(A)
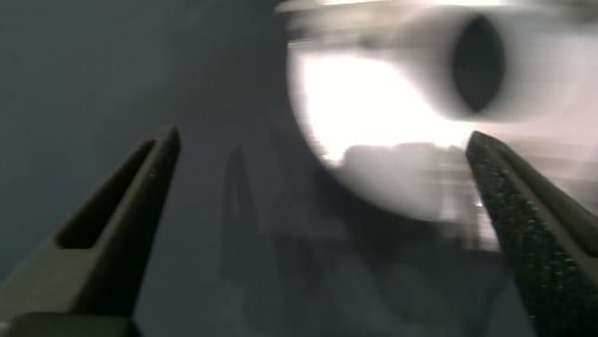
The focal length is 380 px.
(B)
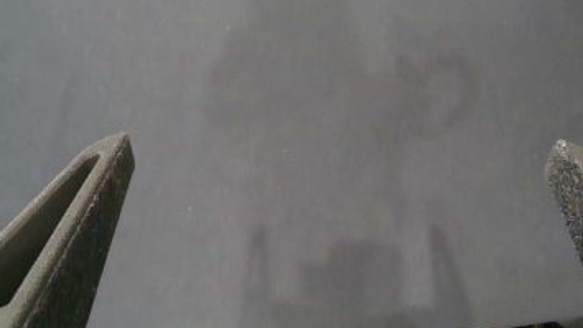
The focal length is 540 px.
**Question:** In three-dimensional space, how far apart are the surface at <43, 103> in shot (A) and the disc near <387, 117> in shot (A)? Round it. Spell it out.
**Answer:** Seven inches.

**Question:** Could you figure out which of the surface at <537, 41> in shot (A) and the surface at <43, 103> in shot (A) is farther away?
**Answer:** The surface at <43, 103> in shot (A).

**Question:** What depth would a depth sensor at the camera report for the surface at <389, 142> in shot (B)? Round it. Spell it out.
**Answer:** Thirteen inches.

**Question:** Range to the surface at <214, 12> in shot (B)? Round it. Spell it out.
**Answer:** Fourteen inches.

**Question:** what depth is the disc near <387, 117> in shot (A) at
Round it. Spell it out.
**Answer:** Seven inches.

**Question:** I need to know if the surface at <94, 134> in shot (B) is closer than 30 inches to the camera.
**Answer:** Yes.

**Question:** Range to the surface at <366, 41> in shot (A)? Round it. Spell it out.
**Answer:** Seven inches.

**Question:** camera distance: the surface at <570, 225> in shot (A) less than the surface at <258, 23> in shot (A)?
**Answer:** Yes.

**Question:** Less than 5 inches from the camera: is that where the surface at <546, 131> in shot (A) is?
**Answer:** No.

